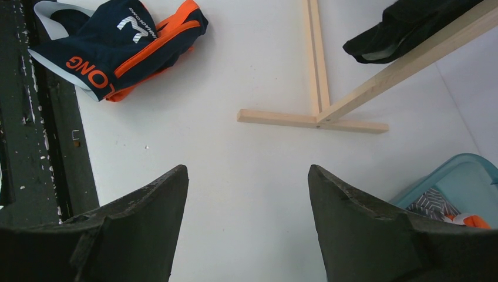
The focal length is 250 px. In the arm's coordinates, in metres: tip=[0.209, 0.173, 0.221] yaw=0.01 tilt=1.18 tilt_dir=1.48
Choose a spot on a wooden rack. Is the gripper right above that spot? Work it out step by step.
Wooden rack: at (478, 20)
Where the gripper would land: (212, 195)
Gap right in the image: about 0.173 m
Gap up in the image: about 0.116 m
Image right, in the arm's axes = (cos(yaw), sin(yaw)) = (cos(0.01), sin(0.01)) = (1.000, 0.010)
Image up, in the arm's axes = (-sin(yaw), cos(yaw)) = (-0.010, 1.000)
Move = gap right * image right + gap up * image up = 0.173 * (1.000, 0.010) + 0.116 * (-0.010, 1.000) = (0.172, 0.118) m
Goal = tip + move = (0.209, 0.173) + (0.172, 0.118) = (0.381, 0.291) m
Distance to move = sqrt(0.172^2 + 0.118^2) = 0.209 m
Lined up (within 0.02 m)? 0.209 >= 0.02, so no
